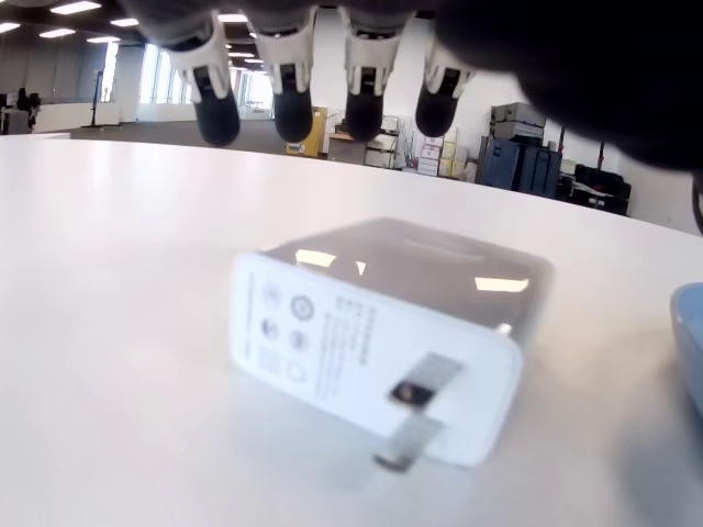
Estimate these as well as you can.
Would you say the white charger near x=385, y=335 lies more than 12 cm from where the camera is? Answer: No.
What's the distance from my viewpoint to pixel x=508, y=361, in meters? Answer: It's about 0.075 m away.
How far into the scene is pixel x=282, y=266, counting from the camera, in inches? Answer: Its depth is about 3.6 in.
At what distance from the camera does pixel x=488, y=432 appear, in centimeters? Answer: Close to 8.1 cm.
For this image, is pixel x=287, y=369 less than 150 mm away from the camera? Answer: Yes.
